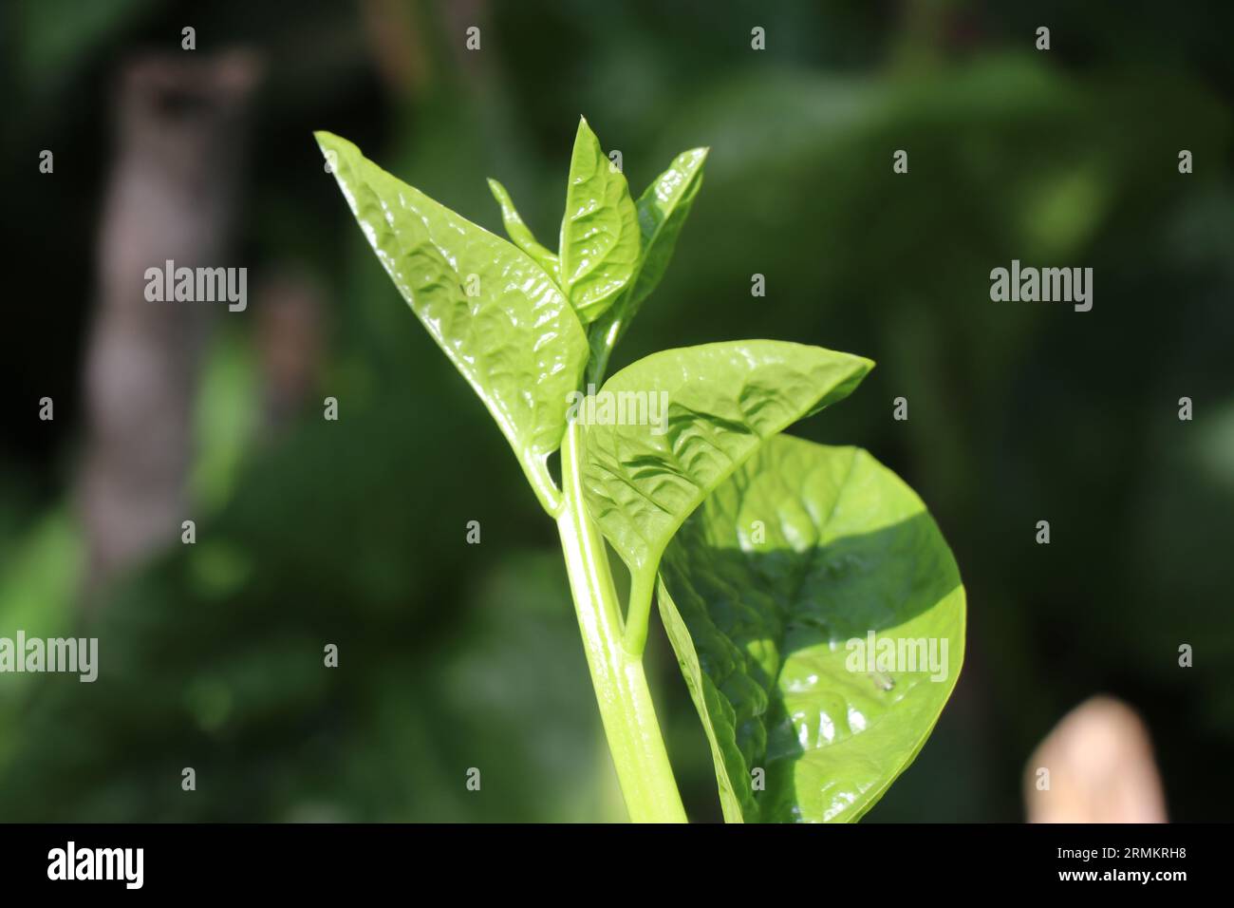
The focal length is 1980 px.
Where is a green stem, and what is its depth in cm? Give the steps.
Position in the image: (612, 661)
Edges: (568, 427), (657, 821)
Apparent size = √((657 - 568)² + (821 - 427)²) = 404 px
Real size ≈ 6.5 cm
Distance from the camera = focal length × real size / apparent size = 1980 × 6.5 / 404 = 31.9 cm
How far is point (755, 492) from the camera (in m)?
0.397
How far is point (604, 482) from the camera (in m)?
0.329
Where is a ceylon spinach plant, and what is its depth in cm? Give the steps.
Position in the image: (692, 496)
Edges: (332, 135), (895, 777)
Apparent size = √((895 - 332)² + (777 - 135)²) = 854 px
Real size ≈ 15.1 cm
Distance from the camera = focal length × real size / apparent size = 1980 × 15.1 / 854 = 35.0 cm
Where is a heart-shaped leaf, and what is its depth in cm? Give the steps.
Position in the image: (814, 632)
Edges: (811, 443), (814, 821)
Apparent size = √((814 - 811)² + (821 - 443)²) = 378 px
Real size ≈ 7.3 cm
Distance from the camera = focal length × real size / apparent size = 1980 × 7.3 / 378 = 38.2 cm
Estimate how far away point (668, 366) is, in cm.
31.7
